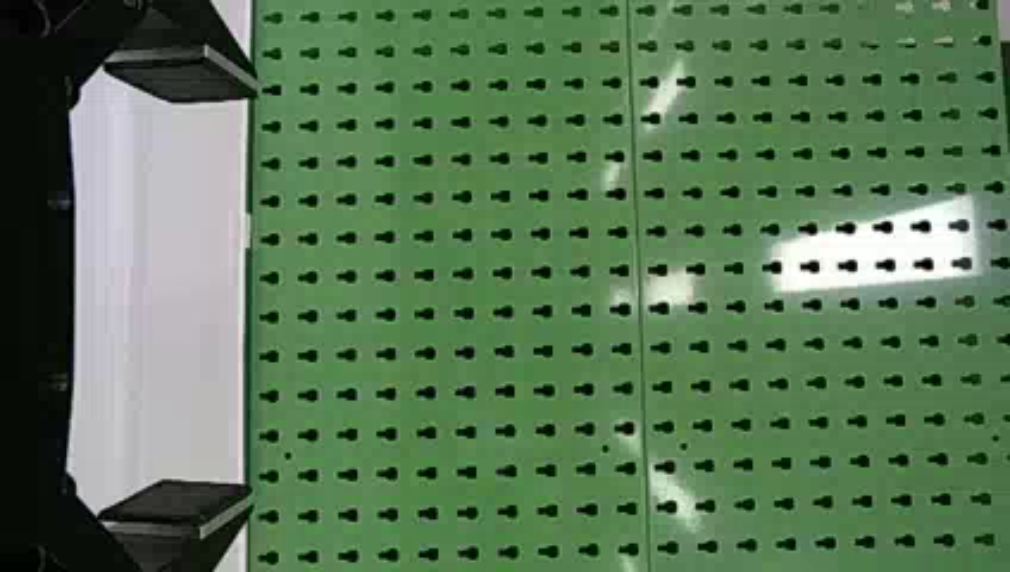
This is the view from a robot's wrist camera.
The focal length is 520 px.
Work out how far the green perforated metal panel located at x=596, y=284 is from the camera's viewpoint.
0.676m
